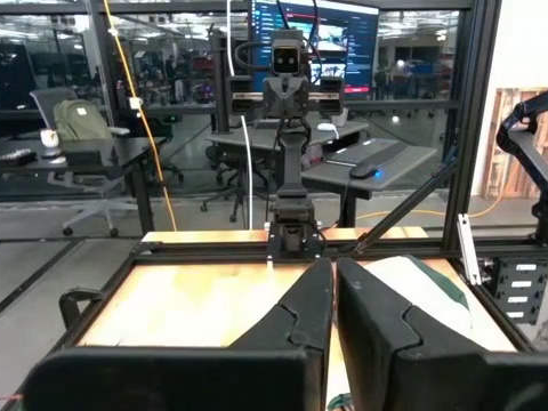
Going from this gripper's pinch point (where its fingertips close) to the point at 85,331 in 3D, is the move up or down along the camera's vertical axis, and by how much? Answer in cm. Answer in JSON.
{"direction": "down", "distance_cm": 19.9}

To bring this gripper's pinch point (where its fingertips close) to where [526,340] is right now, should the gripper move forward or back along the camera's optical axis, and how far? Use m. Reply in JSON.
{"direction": "forward", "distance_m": 0.462}

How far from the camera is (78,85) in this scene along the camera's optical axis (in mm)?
3576

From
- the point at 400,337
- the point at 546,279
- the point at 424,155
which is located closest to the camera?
the point at 400,337

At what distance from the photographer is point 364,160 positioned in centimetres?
137.4

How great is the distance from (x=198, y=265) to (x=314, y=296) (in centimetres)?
81.0

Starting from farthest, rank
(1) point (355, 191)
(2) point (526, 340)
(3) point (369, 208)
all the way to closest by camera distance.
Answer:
1. (3) point (369, 208)
2. (1) point (355, 191)
3. (2) point (526, 340)

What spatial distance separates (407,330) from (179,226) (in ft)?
10.11

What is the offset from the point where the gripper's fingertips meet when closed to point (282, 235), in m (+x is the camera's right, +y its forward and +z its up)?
(0.004, 0.754, -0.050)

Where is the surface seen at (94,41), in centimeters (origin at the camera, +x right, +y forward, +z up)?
(-162.3, 344.1, 148.4)

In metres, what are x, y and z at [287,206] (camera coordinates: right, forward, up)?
(0.029, 0.792, -0.001)

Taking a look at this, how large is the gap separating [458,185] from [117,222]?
3015mm

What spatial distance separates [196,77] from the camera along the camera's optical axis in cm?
355.8

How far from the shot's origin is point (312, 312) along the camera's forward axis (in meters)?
0.07

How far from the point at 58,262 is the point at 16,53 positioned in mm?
2157

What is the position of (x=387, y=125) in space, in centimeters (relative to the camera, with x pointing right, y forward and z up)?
(112.5, 359.3, 79.5)

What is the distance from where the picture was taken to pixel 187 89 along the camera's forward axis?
358.5cm

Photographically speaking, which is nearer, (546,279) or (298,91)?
(298,91)

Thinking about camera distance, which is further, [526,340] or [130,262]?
[130,262]

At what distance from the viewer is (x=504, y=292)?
836 millimetres

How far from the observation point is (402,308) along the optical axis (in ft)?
0.23

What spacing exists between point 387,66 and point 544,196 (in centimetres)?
308.2

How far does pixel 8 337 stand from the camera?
1.93 m

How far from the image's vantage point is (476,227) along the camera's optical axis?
2766 mm

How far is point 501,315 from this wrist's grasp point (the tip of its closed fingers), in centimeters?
67.8

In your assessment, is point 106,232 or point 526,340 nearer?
point 526,340

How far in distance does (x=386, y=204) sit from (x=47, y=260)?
2626mm
